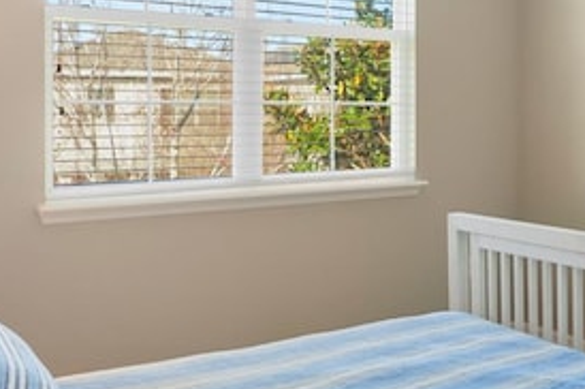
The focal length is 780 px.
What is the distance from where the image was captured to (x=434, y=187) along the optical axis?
370 centimetres

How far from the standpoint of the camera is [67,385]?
1.94 metres

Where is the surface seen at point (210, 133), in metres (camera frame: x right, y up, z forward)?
(-0.32, 0.25, 3.19)

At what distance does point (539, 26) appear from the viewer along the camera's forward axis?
149 inches

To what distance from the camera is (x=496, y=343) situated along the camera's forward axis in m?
2.08

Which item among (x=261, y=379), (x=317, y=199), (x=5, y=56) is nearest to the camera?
(x=261, y=379)

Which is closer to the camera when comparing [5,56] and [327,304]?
[5,56]

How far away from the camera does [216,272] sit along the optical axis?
3166 millimetres

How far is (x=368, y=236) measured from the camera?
11.6 ft

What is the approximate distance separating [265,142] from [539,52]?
1.53 metres

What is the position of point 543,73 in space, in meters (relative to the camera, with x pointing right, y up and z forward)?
(1.27, 0.61, 3.79)

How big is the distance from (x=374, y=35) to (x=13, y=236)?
1.72 metres

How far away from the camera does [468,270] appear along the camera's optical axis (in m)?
2.52

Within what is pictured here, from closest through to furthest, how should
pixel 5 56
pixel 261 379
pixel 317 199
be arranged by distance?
pixel 261 379
pixel 5 56
pixel 317 199

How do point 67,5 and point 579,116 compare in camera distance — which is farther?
point 579,116

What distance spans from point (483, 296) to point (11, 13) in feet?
6.05

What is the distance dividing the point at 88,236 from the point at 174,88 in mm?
643

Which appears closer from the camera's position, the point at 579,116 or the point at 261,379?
the point at 261,379

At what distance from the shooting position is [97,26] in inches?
116

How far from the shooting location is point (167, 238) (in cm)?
306

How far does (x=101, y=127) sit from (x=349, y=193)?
1.08m

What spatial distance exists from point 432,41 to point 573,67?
0.71 meters

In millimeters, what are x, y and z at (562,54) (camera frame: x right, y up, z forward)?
(1333, 688, 3686)
